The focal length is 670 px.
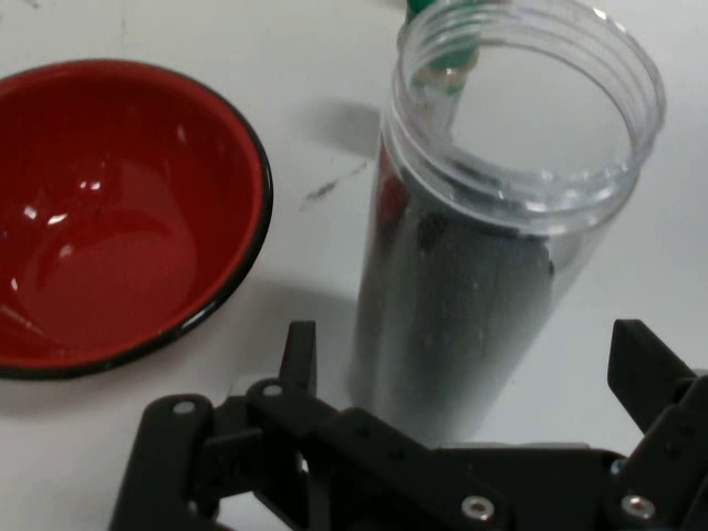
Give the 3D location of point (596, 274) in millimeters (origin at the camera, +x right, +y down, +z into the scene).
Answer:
(122, 5, 339)

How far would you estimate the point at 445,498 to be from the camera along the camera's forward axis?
0.095 meters

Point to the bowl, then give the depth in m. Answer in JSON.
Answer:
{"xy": [100, 210], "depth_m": 0.333}

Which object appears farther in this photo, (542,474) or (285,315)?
(285,315)

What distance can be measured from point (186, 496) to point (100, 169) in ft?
0.864

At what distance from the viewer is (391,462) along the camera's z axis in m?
0.104

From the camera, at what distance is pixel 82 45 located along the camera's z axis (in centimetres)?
40.4

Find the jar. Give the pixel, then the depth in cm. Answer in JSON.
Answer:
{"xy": [487, 254], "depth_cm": 16.4}

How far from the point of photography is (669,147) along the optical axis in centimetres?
38.7

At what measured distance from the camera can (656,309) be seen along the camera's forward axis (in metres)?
0.330

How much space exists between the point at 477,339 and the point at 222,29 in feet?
0.983

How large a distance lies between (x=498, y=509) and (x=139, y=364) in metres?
0.240

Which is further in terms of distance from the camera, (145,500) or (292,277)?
(292,277)

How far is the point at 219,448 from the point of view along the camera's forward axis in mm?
124

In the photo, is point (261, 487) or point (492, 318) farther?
point (492, 318)

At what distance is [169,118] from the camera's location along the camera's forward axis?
1.039 feet

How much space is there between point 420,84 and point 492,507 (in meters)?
0.098

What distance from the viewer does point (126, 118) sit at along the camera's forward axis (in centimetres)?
32.2

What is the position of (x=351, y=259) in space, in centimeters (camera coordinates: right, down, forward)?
(-0.2, -0.2, 33.6)
